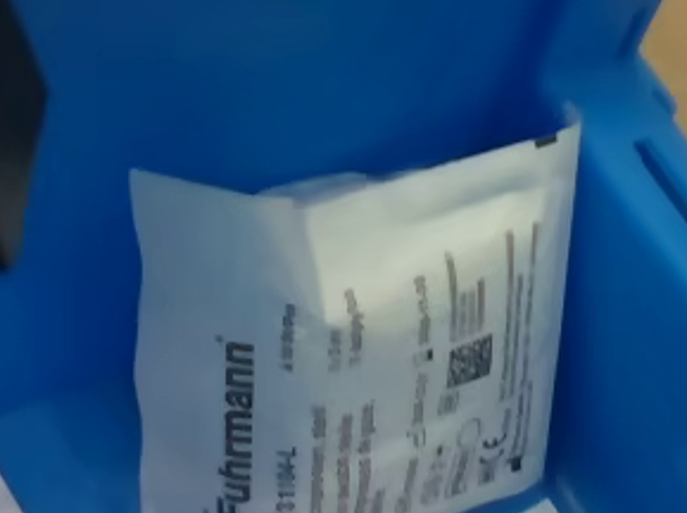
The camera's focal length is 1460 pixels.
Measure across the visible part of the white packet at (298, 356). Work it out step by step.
Actual span ~ 6.8 cm
Edge pixels: (135, 364), (558, 345)
Span in pixels = sqrt((558 - 135)**2 + (364 - 345)**2) = 423 px
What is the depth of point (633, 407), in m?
0.24
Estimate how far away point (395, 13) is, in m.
0.21
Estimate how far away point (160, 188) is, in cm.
21.2
